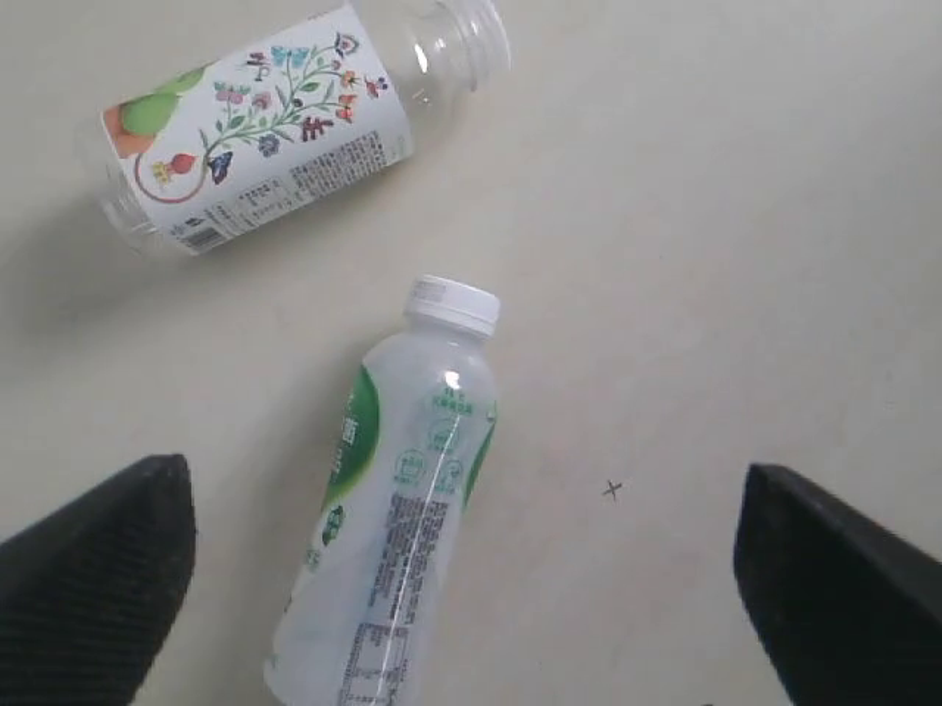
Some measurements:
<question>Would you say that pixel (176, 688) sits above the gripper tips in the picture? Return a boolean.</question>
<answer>false</answer>
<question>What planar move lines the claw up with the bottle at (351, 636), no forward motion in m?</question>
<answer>0.045m to the left; 0.135m down</answer>
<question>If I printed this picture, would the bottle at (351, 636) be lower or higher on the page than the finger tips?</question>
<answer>lower</answer>
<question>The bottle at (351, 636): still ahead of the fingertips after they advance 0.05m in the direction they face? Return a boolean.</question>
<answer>true</answer>
